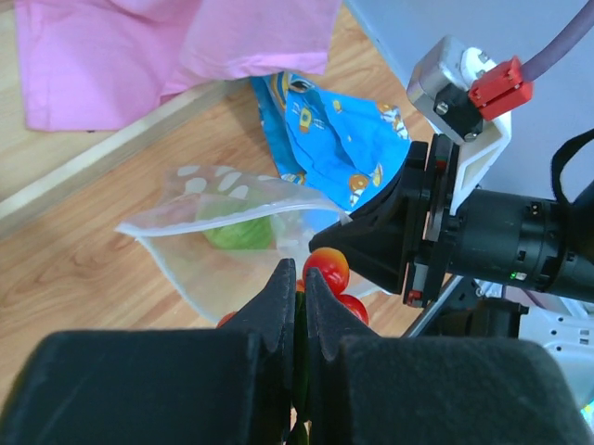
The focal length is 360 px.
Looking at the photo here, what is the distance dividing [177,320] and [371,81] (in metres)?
0.50

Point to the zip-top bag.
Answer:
[185,250]

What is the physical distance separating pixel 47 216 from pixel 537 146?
737mm

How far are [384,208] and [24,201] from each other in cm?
35.8

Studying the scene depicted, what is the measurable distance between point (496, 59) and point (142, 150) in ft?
1.84

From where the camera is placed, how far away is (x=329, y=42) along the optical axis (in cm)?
31.2

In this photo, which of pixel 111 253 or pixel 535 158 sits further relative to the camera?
pixel 535 158

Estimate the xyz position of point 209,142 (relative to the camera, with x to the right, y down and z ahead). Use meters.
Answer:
(-0.130, -0.116, 0.504)

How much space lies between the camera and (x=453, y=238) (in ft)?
0.65

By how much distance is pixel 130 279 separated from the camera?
1.423ft

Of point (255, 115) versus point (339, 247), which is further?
point (255, 115)

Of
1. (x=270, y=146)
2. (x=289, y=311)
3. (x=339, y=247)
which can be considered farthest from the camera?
(x=270, y=146)

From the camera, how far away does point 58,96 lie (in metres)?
0.43

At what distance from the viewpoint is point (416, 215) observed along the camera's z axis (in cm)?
20.9

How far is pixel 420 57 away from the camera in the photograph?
2.201 feet

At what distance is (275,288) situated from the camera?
0.11m

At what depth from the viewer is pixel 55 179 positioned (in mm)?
376

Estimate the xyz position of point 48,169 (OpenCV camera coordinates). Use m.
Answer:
(-0.296, -0.066, 0.418)
